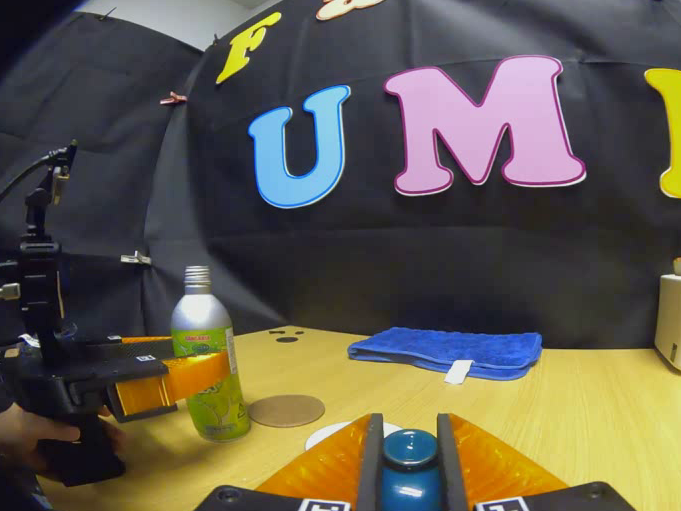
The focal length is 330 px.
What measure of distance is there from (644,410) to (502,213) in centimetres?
45.5

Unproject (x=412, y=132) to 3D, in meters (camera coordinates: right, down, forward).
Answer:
(0.141, -0.301, 0.628)

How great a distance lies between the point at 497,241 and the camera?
55.7 cm

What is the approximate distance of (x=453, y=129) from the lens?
569 millimetres

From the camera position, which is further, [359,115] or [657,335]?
[359,115]

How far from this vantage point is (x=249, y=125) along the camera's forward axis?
0.947 m

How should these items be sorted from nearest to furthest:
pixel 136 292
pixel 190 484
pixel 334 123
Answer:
1. pixel 190 484
2. pixel 334 123
3. pixel 136 292

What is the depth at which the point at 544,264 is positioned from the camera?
0.504 meters

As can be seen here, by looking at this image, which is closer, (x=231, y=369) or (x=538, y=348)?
(x=231, y=369)

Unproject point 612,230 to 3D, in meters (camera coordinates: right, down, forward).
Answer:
(0.466, -0.062, 0.410)

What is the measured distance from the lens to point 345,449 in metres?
0.104

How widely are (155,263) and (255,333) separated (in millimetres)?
482

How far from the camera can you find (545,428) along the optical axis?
23.8 cm

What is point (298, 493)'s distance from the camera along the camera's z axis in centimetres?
7.0

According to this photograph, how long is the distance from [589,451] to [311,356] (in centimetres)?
56.0

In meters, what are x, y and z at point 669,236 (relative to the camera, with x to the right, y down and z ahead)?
(0.557, -0.055, 0.333)

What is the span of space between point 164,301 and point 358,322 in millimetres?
716

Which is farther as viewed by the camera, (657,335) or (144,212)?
(144,212)

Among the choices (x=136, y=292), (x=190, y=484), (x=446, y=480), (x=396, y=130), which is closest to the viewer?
(x=446, y=480)

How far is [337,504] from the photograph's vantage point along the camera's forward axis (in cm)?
5.9

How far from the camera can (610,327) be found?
42.9 centimetres

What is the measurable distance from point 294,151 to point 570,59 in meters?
0.714

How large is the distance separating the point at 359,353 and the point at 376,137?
537 mm
